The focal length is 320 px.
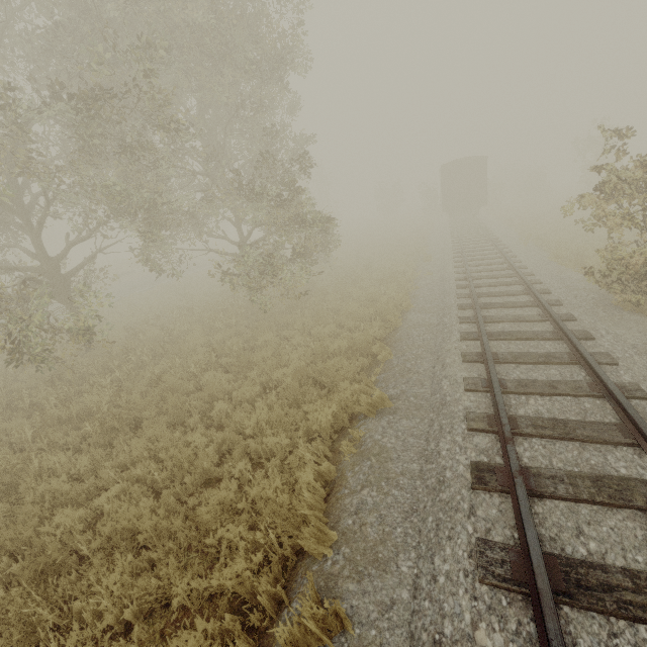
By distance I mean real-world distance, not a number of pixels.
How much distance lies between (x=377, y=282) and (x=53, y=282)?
1254cm

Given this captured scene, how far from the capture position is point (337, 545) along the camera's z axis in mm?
3684

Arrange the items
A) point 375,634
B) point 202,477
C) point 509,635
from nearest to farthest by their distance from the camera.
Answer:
point 509,635, point 375,634, point 202,477

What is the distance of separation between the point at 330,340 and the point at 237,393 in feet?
10.4

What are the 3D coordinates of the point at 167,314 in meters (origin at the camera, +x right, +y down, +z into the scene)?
(-7.41, -0.41, 15.35)

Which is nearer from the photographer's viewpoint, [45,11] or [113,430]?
[113,430]

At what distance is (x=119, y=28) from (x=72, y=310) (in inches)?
361

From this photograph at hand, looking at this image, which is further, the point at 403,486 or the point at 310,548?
the point at 403,486

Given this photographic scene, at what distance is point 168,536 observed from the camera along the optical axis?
458 cm

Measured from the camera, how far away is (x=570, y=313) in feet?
25.2

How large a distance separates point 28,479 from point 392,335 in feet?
27.1

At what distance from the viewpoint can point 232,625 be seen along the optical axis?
133 inches

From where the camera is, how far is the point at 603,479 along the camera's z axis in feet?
11.9

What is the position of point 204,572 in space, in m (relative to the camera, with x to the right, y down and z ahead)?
(-1.51, 3.17, 4.11)

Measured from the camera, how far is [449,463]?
4.28 metres

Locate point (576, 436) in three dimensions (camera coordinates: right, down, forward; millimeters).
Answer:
(3336, 1485, 4262)

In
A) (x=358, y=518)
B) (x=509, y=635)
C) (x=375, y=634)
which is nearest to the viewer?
(x=509, y=635)

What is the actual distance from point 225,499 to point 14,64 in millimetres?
14898

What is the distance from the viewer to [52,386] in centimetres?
934

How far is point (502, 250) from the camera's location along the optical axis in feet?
47.2

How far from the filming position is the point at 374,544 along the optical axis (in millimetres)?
3582

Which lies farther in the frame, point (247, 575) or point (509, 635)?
point (247, 575)
